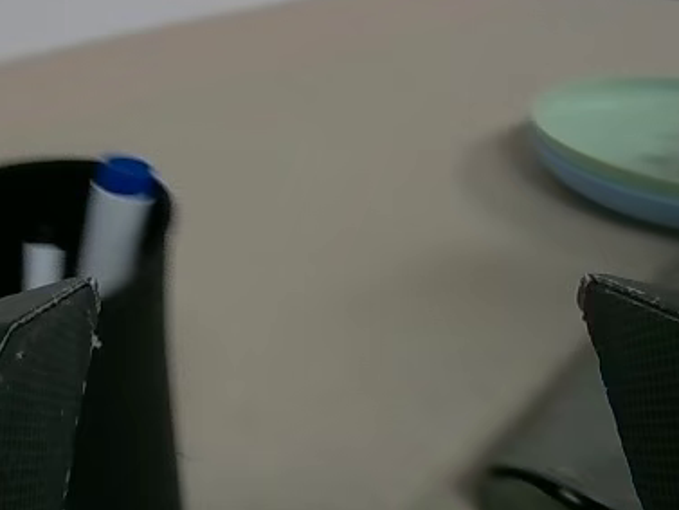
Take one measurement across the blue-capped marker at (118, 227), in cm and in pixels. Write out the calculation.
Physical size ≈ 1.5 cm
Edge pixels: (85, 220), (143, 232)
Size in the image = √((143 - 85)² + (232 - 220)²) = 59 px
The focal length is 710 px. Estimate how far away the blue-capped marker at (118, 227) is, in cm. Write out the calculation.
Depth = focal length · physical size / size in the image = 710 · 1.5 / 59 = 18.1 cm
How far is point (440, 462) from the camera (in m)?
0.242
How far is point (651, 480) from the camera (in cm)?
8.6
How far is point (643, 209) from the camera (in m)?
0.351
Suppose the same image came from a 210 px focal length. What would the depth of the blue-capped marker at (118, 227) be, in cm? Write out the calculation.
Depth = focal length · physical size / size in the image = 210 · 1.5 / 59 = 5.3 cm
